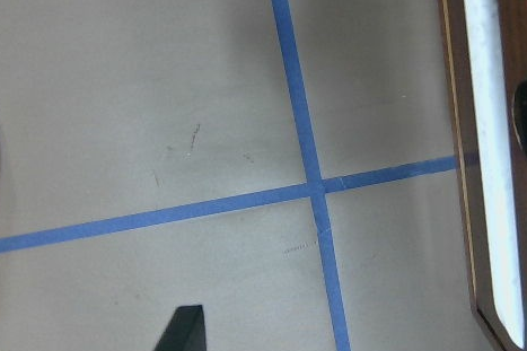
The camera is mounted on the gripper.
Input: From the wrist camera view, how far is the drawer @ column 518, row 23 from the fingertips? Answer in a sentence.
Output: Right now, the drawer @ column 518, row 23 is 128 millimeters from the gripper tips.
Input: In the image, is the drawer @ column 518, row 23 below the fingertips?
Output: No.
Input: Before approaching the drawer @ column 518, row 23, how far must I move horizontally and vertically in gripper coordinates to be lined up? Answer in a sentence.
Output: The sideways and vertical offset from the gripper's axis to the drawer @ column 518, row 23 is 66 millimeters to the right and 92 millimeters up.
